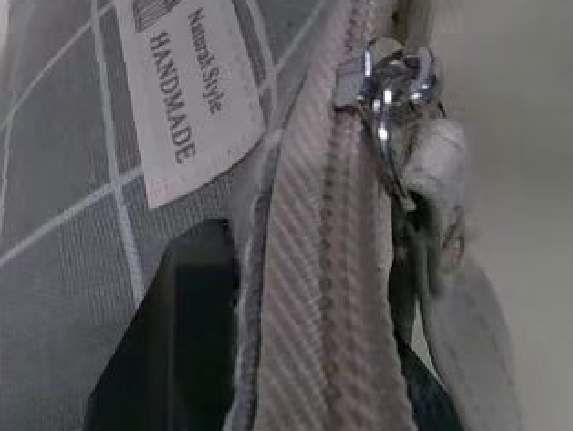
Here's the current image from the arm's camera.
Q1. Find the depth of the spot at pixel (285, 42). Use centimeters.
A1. 10 cm

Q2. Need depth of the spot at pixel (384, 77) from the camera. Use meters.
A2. 0.08 m

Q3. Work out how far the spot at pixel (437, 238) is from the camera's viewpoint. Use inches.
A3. 3 in

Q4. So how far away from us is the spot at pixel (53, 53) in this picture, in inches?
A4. 7 in

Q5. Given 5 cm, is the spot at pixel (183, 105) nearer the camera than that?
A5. no

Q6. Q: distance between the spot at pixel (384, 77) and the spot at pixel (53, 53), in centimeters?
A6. 11 cm

